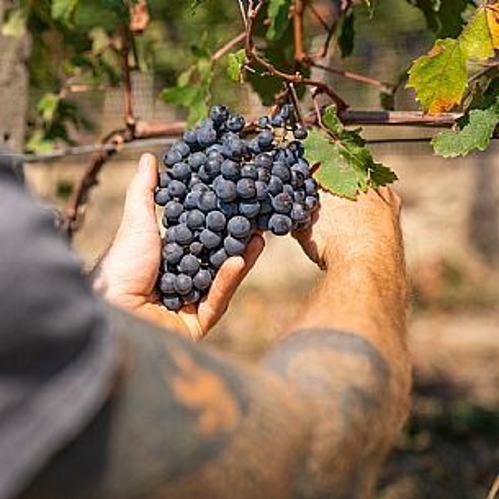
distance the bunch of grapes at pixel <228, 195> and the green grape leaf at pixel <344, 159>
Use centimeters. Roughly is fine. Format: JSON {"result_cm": 11}
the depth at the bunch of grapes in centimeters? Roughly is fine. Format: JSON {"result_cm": 112}
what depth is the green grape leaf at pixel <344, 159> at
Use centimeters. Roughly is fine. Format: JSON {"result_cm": 118}
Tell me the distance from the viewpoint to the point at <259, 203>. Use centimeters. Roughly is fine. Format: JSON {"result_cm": 112}
